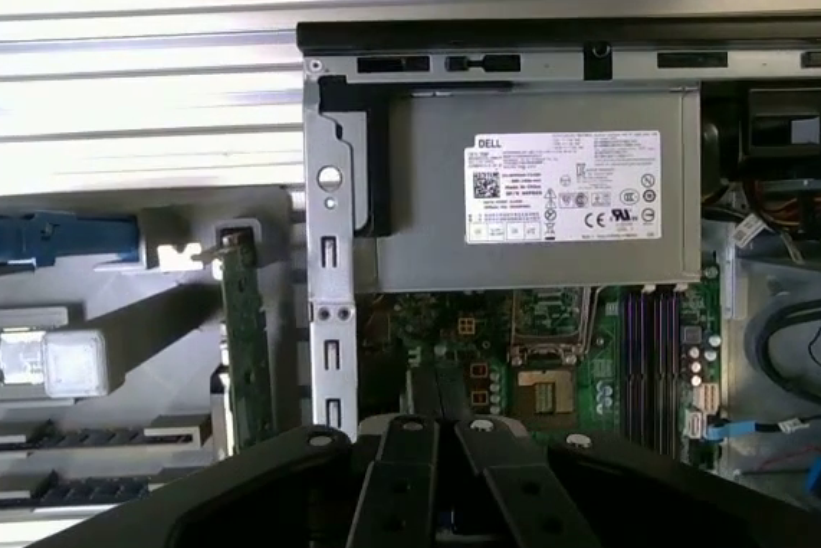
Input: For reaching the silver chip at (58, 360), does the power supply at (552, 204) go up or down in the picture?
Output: down
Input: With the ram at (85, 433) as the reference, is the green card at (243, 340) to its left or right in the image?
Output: right
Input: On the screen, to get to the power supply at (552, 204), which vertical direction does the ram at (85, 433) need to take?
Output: up
